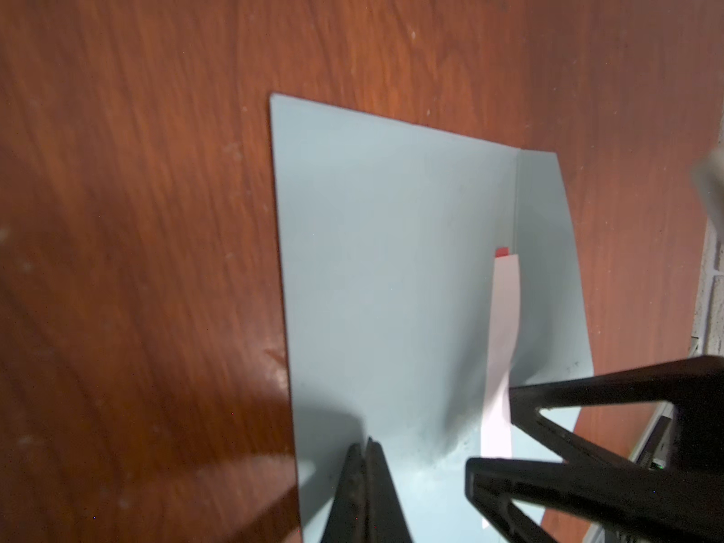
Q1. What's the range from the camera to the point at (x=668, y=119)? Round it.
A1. 26 cm

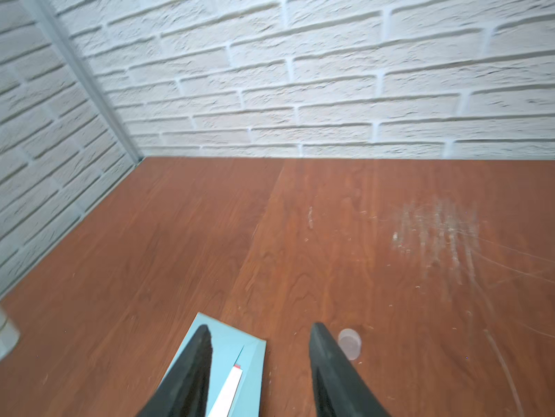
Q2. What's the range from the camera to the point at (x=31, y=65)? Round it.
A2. 53 cm

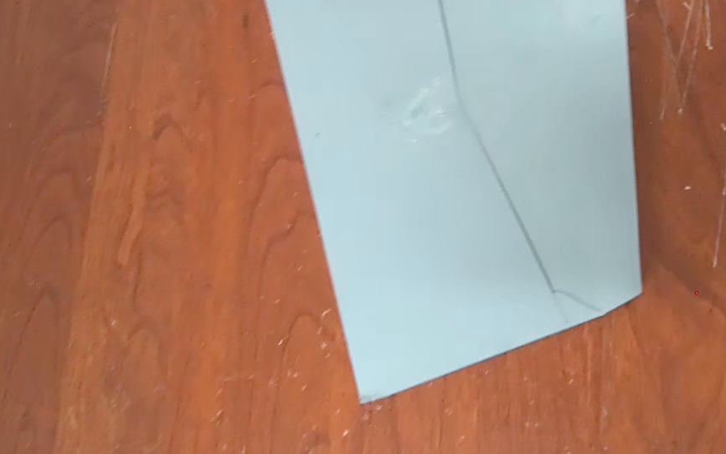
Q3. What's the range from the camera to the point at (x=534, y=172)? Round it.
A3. 24 cm

